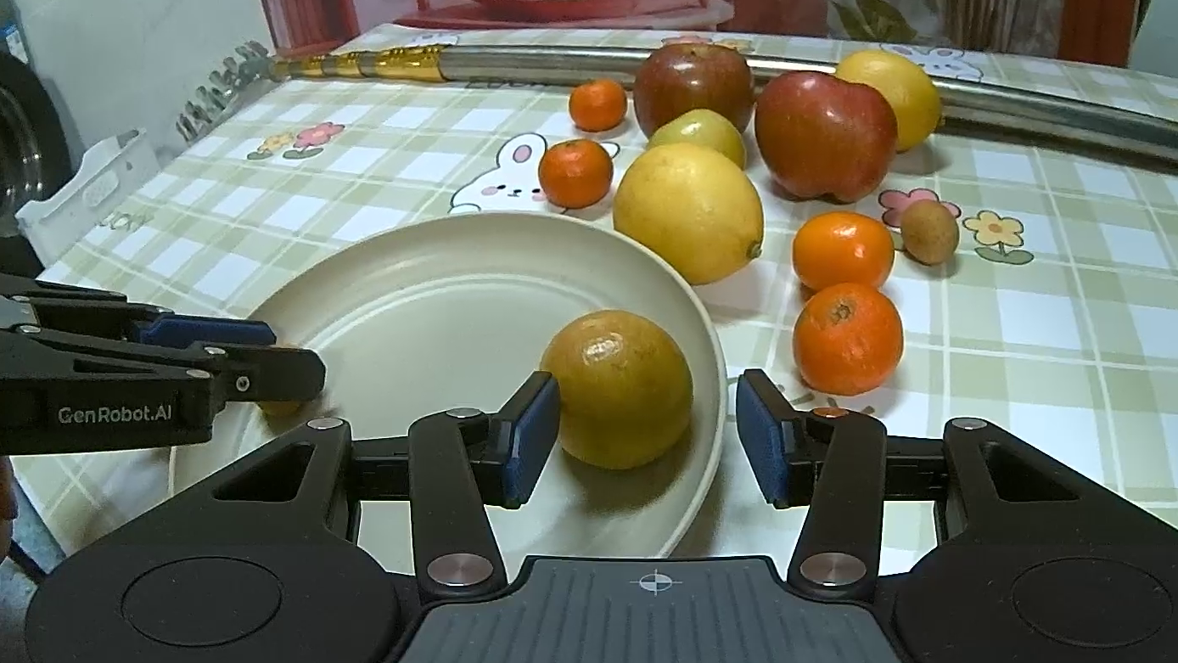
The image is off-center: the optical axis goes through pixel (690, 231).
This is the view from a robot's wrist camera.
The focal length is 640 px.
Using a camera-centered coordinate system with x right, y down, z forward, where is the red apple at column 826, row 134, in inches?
(3.1, -1.8, 10.8)

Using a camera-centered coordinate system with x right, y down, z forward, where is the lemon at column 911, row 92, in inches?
(5.3, -3.0, 12.0)

